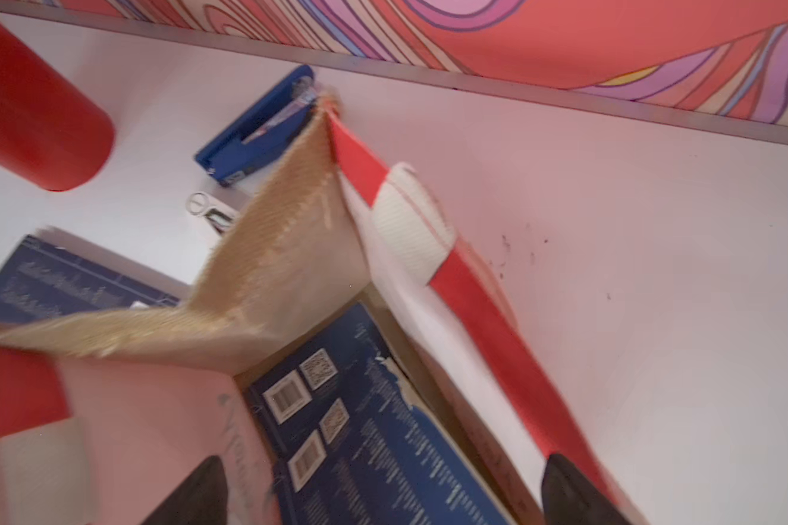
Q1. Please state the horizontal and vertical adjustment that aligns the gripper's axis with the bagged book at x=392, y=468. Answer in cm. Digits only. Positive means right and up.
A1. (0.2, -14.1)

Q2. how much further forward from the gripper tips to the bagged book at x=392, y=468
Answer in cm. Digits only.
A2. 10.6

